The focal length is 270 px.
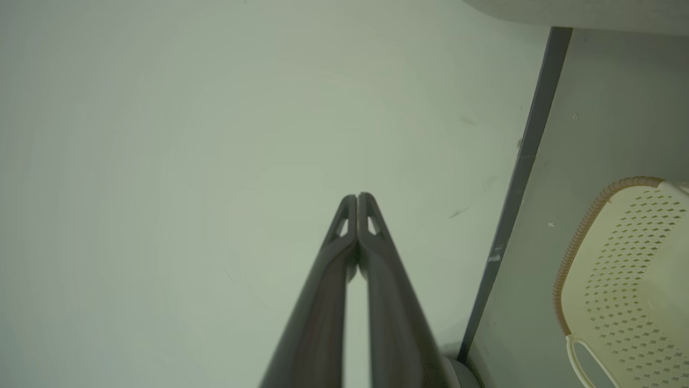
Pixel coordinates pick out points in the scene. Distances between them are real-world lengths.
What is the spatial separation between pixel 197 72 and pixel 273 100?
0.426ft

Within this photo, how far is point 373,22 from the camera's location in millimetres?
429

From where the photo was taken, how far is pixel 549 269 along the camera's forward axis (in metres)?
0.61

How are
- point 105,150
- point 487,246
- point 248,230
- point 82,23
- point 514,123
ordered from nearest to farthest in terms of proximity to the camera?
1. point 82,23
2. point 105,150
3. point 514,123
4. point 248,230
5. point 487,246

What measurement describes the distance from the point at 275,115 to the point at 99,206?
1.429 feet

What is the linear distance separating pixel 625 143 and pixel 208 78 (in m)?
0.69

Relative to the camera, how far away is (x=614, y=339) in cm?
37.4

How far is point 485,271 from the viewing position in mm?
847

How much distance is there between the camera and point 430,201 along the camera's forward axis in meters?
0.66

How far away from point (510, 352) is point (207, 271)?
3.082 feet

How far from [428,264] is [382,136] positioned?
1.476ft

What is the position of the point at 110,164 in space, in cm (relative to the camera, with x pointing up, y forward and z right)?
(5.6, 51.0, -45.8)

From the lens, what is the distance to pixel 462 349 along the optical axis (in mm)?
1147

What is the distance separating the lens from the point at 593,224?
0.33m

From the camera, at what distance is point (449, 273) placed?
83.4 centimetres

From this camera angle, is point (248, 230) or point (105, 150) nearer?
point (105, 150)

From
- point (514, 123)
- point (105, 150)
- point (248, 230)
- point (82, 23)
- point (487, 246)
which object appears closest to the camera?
point (82, 23)

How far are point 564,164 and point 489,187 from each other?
159 mm

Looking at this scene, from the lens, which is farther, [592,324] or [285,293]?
[285,293]

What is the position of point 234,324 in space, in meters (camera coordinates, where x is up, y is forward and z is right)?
(-0.419, 0.849, -0.347)

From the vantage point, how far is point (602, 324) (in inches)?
15.28

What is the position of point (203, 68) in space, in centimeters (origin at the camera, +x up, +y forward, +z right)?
(20.8, 44.1, -23.3)

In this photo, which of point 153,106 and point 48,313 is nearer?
point 153,106
